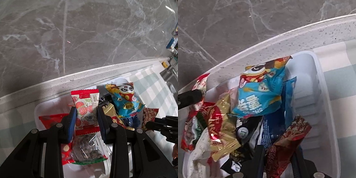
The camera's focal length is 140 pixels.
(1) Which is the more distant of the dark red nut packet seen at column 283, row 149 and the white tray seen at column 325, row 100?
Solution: The white tray.
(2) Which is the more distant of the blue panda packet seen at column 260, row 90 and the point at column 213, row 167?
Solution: The point at column 213, row 167.
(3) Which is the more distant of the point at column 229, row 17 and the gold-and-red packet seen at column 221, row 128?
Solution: The point at column 229, row 17.
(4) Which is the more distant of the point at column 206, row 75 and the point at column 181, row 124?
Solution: The point at column 181, row 124.
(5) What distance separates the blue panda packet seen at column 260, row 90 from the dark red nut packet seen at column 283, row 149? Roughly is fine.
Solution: 68mm.
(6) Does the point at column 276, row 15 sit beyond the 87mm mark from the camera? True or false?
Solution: True.
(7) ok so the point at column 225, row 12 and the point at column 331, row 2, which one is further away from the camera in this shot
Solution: The point at column 225, row 12.
